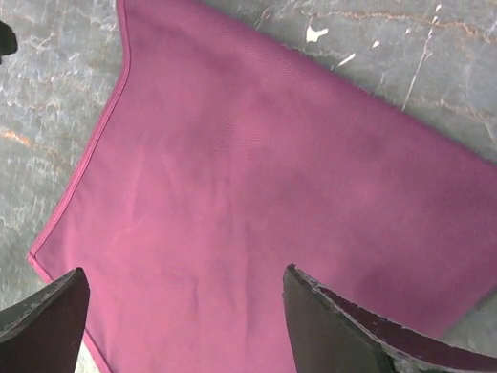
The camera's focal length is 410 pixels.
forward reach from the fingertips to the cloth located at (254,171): 8.0cm
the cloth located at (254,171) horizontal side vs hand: right
